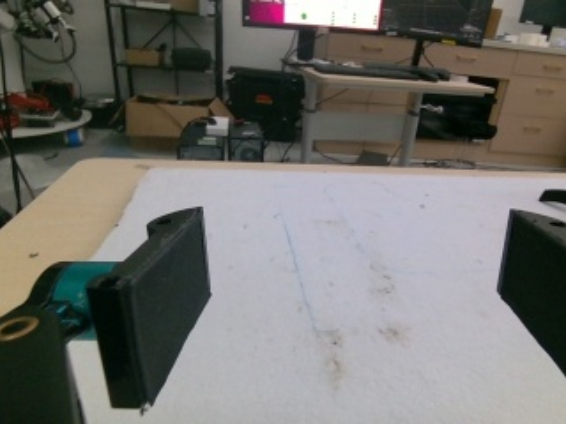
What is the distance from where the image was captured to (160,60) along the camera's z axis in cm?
279.7

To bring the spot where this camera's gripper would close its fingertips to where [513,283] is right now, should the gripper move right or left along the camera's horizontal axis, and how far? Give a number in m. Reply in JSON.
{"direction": "right", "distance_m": 0.041}

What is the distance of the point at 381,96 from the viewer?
2570mm

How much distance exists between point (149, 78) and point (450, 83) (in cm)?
229.8

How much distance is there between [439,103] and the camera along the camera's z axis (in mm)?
2643

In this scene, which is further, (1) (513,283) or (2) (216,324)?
(2) (216,324)

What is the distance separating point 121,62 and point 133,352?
10.290 feet

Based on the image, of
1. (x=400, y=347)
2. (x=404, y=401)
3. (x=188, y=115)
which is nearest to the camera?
(x=404, y=401)

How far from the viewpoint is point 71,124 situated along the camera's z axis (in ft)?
8.140

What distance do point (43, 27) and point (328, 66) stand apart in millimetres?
1857

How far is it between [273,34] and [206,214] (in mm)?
2946

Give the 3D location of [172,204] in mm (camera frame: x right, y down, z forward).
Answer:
(-97, -7, 350)

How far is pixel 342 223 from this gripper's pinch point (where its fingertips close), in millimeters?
223

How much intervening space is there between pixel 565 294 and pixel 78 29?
11.177 ft

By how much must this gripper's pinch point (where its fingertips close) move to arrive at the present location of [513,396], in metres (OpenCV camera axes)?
(0.092, 0.082, 0.063)

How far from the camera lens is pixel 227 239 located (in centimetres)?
29.9

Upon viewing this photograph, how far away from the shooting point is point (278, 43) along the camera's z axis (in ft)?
9.755

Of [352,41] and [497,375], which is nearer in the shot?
[497,375]

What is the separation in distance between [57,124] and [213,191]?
8.121 feet

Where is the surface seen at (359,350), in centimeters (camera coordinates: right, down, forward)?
(4.1, 7.3, 20.0)

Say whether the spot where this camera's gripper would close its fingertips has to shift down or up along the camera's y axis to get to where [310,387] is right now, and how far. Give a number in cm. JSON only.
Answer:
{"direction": "down", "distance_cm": 7.5}

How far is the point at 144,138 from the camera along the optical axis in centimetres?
255.7

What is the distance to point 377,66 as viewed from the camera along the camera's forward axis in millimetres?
1815

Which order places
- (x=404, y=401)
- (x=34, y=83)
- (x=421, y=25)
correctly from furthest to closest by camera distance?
(x=34, y=83), (x=421, y=25), (x=404, y=401)

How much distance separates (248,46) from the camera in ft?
9.801

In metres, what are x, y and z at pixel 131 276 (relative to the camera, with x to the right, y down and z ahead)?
(-0.026, 0.011, 0.068)
